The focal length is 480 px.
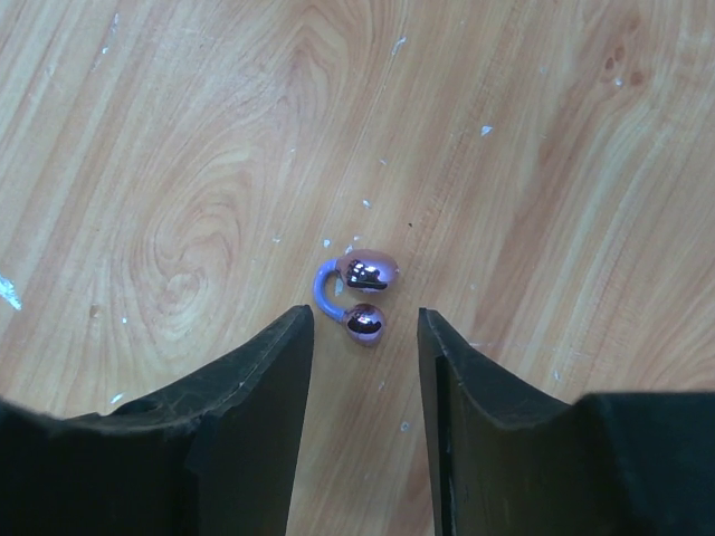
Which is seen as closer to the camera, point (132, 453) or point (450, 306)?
point (132, 453)

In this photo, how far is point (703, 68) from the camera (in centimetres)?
16.4

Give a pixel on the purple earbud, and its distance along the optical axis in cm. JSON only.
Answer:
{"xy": [369, 269], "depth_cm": 15.0}

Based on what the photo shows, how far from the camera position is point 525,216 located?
0.16m

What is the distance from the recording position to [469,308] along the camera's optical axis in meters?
0.16

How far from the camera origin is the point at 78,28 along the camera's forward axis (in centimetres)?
14.7

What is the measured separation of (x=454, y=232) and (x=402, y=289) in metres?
0.03

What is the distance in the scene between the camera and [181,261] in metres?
0.15

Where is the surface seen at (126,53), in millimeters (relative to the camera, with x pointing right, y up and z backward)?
(-70, 65, -148)

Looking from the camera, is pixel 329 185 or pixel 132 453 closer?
pixel 132 453

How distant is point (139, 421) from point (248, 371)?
3.0 centimetres

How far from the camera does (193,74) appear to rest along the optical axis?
150 millimetres

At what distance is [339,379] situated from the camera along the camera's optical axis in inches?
6.29

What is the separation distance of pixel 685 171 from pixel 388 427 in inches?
5.50

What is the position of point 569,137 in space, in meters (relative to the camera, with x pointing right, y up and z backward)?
(0.073, 0.045, -0.161)

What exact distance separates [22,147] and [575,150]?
176 millimetres

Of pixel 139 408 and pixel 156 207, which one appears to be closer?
pixel 139 408

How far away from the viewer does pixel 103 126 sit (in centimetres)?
14.9
